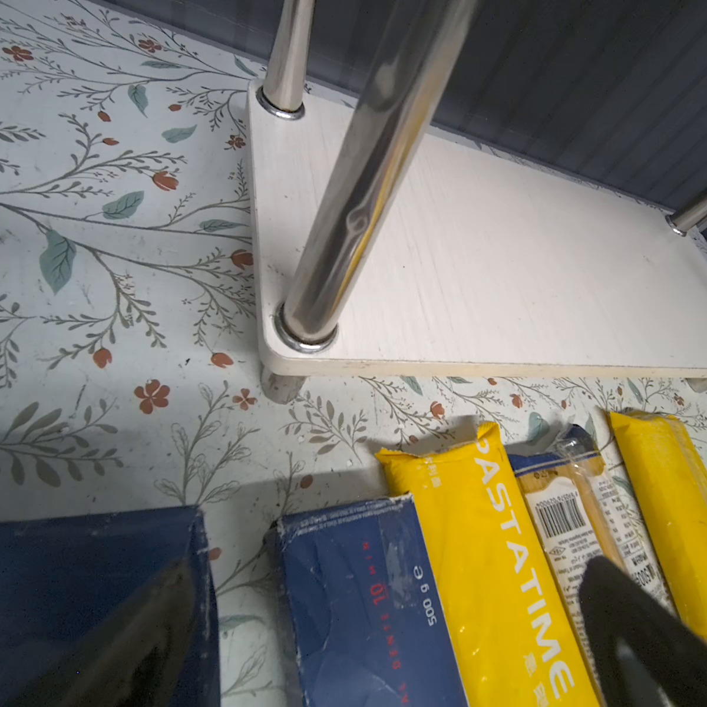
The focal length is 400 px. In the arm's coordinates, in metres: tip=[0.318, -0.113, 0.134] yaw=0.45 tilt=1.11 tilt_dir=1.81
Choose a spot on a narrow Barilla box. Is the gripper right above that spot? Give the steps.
Narrow Barilla box: pixel (360, 600)
Going straight down, the gripper lands at: (299, 609)
Error right in the picture: about 0.025 m
Error up in the picture: about 0.003 m
Picture right, in the arm's axes = (cos(yaw), sin(yaw)) = (cos(0.45), sin(0.45)) = (0.900, 0.435)
Picture up, in the arm's axes = (-sin(yaw), cos(yaw)) = (-0.435, 0.900)
Move = error right * picture right + error up * picture up = 0.025 * (0.900, 0.435) + 0.003 * (-0.435, 0.900) = (0.021, 0.014) m
Goal = tip + move = (0.318, -0.113) + (0.021, 0.014) = (0.339, -0.099) m
Length of the move = sqrt(0.021^2 + 0.014^2) = 0.025 m
Lined up (within 0.02 m)? 0.025 >= 0.02, so no
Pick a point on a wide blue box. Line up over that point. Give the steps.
Wide blue box: pixel (3, 588)
Going straight down, the gripper lands at: (299, 609)
Error right in the picture: about -0.087 m
Error up in the picture: about 0.001 m
Picture right, in the arm's axes = (cos(yaw), sin(yaw)) = (cos(0.45), sin(0.45)) = (0.900, 0.435)
Picture up, in the arm's axes = (-sin(yaw), cos(yaw)) = (-0.435, 0.900)
Move = error right * picture right + error up * picture up = -0.087 * (0.900, 0.435) + 0.001 * (-0.435, 0.900) = (-0.079, -0.037) m
Goal = tip + move = (0.318, -0.113) + (-0.079, -0.037) = (0.239, -0.150) m
Length of the move = sqrt((-0.079)^2 + (-0.037)^2) = 0.087 m
Lined up before the move (within 0.02 m)? 0.087 >= 0.02, so no
